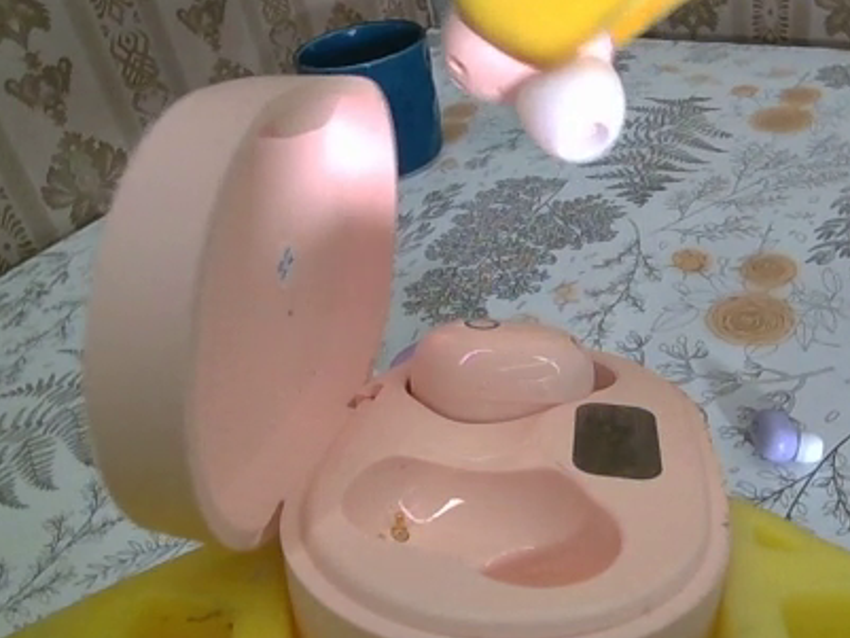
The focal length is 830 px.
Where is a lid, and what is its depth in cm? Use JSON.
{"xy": [244, 259], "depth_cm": 7.5}
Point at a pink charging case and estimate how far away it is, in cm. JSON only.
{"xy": [452, 537], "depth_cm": 7.2}
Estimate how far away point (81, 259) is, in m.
0.533
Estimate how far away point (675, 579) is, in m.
0.061
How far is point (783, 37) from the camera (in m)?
0.712
